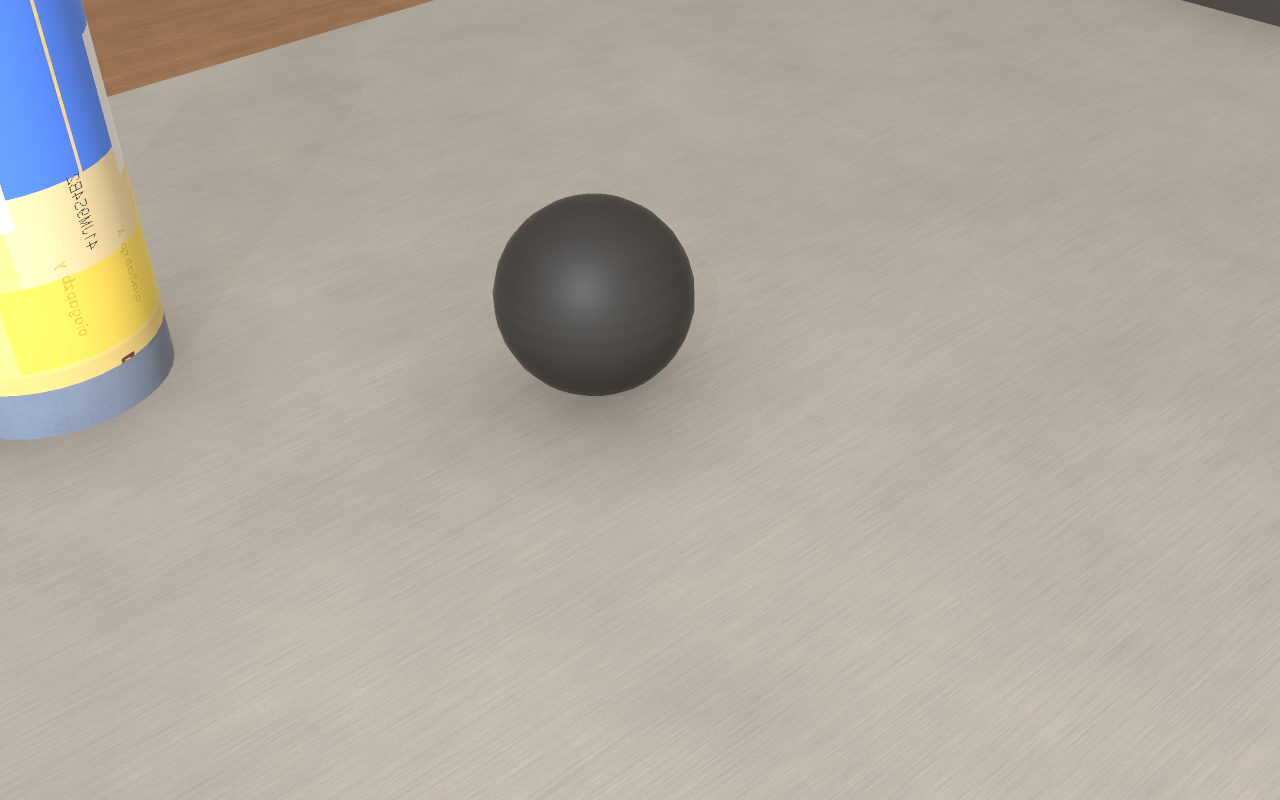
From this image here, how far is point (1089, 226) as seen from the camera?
1.568ft

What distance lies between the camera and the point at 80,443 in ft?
1.294

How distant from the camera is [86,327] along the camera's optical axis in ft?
1.268

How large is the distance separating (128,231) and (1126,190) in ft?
1.095

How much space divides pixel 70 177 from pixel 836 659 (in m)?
0.231

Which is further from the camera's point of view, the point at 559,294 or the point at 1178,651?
the point at 559,294

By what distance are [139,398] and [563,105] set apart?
0.235 metres

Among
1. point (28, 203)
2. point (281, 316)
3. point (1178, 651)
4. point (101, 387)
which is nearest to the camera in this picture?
point (1178, 651)

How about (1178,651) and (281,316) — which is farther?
(281,316)

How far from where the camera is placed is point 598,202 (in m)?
0.381

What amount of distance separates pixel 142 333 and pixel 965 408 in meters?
0.236

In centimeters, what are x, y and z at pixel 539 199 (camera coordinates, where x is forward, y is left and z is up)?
(50.7, 3.6, 7.2)

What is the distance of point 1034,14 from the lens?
2.106 ft

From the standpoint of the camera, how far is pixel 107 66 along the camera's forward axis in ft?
7.968

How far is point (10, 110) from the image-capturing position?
0.348 metres

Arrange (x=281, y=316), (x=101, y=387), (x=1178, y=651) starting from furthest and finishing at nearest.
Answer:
(x=281, y=316)
(x=101, y=387)
(x=1178, y=651)

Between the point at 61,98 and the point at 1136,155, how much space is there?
1.212 feet

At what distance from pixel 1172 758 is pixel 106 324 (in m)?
0.293

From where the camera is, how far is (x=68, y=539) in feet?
1.183

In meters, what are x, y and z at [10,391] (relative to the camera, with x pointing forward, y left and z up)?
(0.387, 0.173, 0.002)

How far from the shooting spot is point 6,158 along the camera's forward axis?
1.158 ft

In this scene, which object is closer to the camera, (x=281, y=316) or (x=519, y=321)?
(x=519, y=321)

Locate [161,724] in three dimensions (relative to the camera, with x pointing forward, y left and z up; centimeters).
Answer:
(30.8, 10.5, -7.1)
